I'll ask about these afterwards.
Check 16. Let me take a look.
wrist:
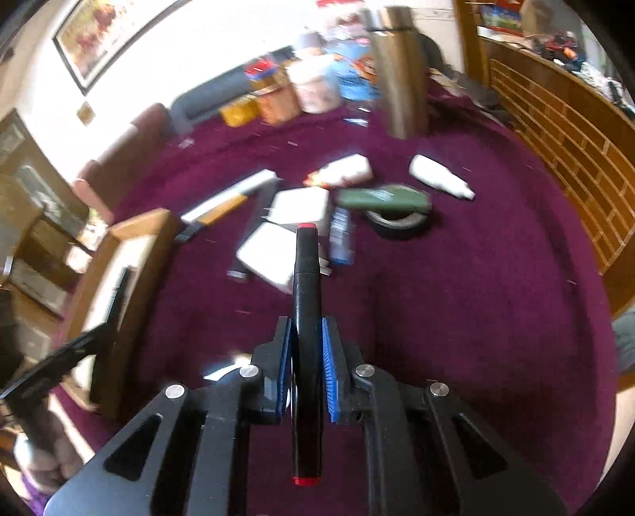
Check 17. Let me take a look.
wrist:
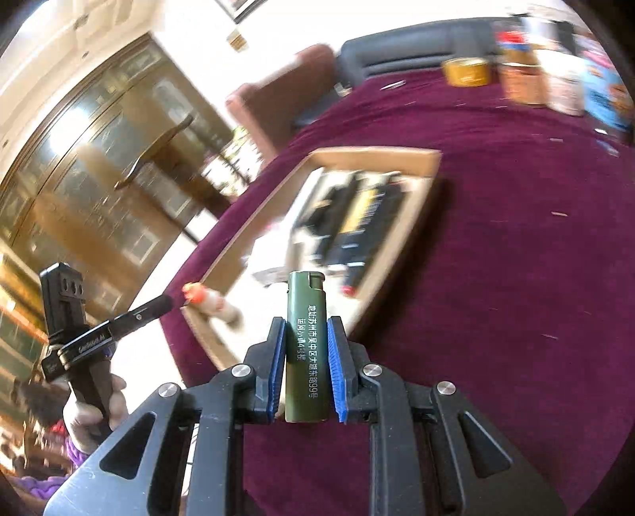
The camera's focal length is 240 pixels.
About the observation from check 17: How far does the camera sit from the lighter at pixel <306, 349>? 10.5 cm
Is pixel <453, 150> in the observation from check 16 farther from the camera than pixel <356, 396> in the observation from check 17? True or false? true
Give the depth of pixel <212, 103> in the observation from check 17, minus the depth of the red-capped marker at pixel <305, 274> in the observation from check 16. 248.8 cm
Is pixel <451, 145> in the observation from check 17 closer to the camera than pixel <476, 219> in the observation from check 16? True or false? false
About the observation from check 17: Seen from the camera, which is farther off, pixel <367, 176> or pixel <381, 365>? pixel <367, 176>
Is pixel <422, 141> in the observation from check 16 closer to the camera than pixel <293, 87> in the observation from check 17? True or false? true
